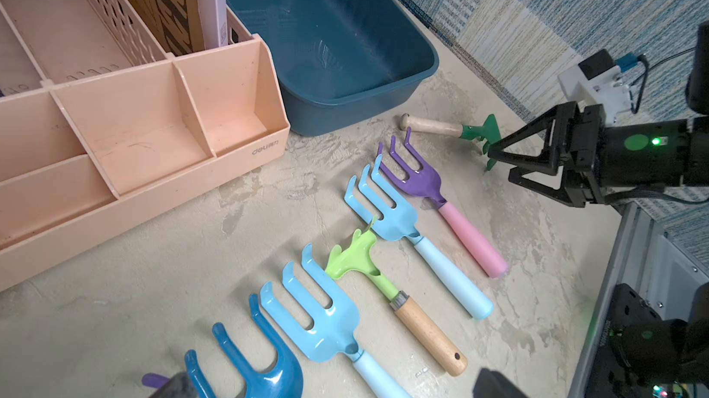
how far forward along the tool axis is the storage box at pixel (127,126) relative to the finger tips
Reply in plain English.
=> In the gripper's forward direction, the gap from the tips to the storage box at pixel (127,126) measures 7.3 in.
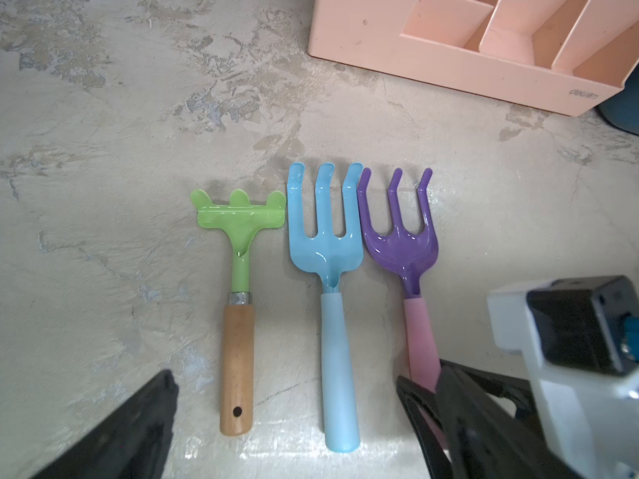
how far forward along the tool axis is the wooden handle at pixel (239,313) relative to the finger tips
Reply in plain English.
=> In the gripper's forward direction, the gap from the tips to the wooden handle at pixel (239,313) measures 3.4 in.
